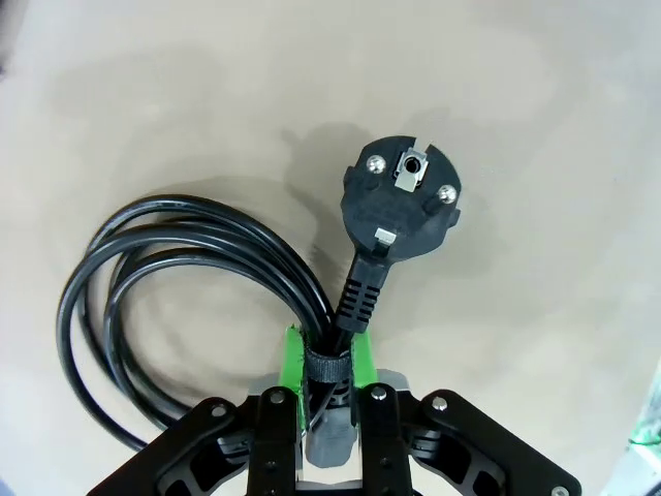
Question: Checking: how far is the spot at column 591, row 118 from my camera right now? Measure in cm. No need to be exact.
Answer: 14 cm

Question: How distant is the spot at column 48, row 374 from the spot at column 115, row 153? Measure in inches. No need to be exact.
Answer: 6 in

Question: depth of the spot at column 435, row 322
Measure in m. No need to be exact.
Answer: 0.17 m

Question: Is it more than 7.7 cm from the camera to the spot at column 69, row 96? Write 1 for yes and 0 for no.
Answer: 1

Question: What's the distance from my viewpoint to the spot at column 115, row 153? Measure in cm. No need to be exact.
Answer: 14 cm

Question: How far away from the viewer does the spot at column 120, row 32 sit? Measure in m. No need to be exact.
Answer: 0.12 m

